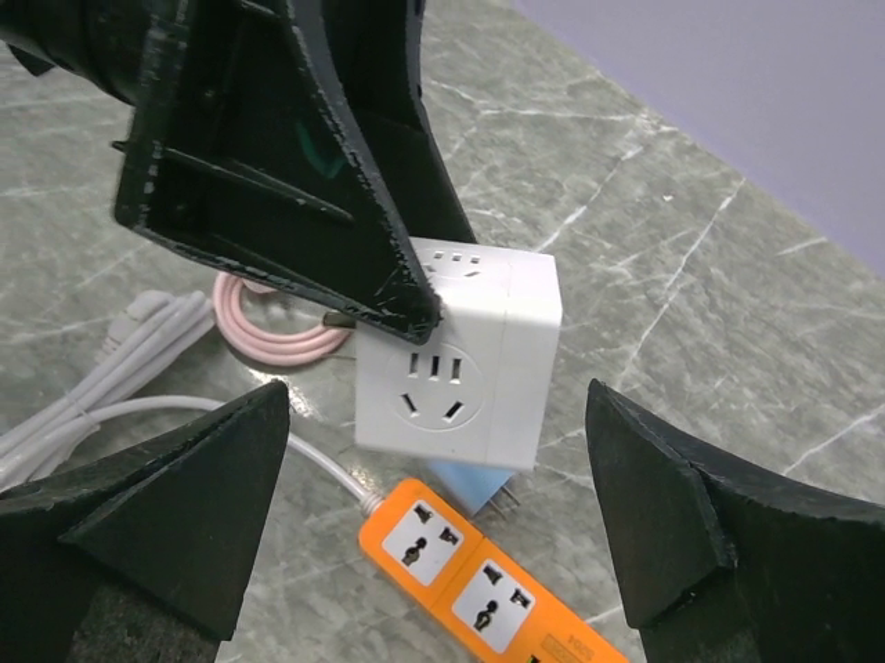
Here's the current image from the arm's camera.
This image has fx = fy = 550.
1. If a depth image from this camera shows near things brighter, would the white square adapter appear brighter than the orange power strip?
yes
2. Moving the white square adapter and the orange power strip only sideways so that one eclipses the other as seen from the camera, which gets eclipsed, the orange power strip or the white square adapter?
the orange power strip
